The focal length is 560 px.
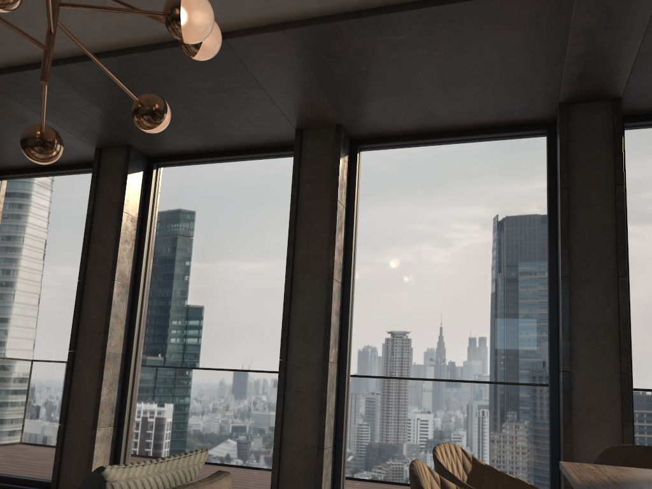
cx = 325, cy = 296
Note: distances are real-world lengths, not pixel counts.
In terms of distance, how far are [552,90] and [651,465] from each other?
93.7 inches

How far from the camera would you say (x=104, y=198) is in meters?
4.91

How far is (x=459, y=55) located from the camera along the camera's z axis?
11.0 ft

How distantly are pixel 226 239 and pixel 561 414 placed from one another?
290 cm

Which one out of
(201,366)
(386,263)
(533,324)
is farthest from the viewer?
(201,366)

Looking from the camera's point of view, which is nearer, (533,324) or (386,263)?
(533,324)

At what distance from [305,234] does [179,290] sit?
1311mm

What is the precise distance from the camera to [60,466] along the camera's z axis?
15.0 feet

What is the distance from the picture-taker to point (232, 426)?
445 cm

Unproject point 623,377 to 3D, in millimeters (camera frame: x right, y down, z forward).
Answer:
(1798, 494, 3397)

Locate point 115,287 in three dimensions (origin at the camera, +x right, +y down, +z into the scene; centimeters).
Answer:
(-176, -7, 469)

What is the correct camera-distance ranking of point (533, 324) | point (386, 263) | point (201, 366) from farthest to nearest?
point (201, 366)
point (386, 263)
point (533, 324)

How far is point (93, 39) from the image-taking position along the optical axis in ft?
11.4

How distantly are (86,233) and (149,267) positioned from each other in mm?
592

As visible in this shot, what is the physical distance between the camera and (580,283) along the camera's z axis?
3.59m

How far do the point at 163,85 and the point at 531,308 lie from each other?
117 inches

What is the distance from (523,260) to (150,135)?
10.3ft

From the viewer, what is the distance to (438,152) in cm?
432

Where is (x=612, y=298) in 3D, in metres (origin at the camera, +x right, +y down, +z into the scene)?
(1.80, 0.02, 3.52)

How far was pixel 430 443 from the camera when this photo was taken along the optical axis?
13.0 ft

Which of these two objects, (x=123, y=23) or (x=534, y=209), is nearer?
(x=123, y=23)

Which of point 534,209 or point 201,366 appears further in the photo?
point 201,366

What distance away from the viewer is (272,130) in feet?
14.6
